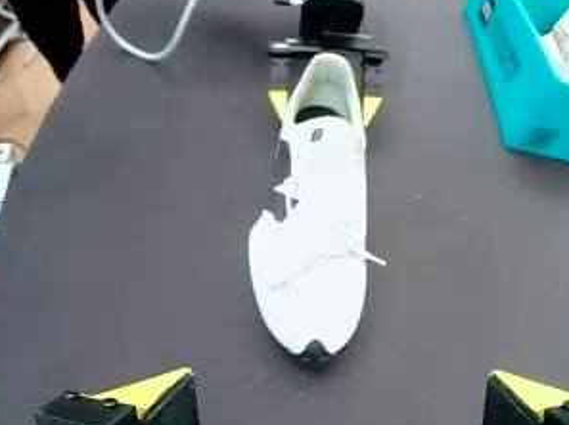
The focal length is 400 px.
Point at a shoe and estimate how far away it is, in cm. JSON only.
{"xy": [307, 238], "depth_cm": 33.3}
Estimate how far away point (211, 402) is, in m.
0.326
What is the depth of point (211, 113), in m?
0.470
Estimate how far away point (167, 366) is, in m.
0.332
